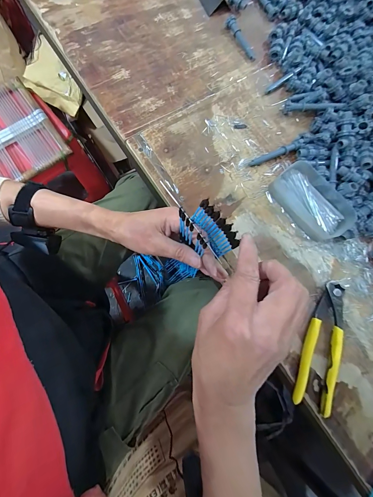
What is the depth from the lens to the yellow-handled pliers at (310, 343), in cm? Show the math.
Edges: (344, 288), (320, 414)
True span across the view ≈ 17.3 cm
Apparent span = sqrt((344 - 320)^2 + (414 - 288)^2) = 128 px
Focal length ≈ 260 px
Distance from the camera = focal length * true span / apparent span = 260 * 17.3 / 128 = 35.1 cm
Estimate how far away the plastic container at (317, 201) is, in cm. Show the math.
Edges: (281, 173), (343, 235)
True span across the view ≈ 13.4 cm
Apparent span = sqrt((343 - 281)^2 + (235 - 173)^2) = 88 px
Distance from the camera = focal length * true span / apparent span = 260 * 13.4 / 88 = 39.6 cm
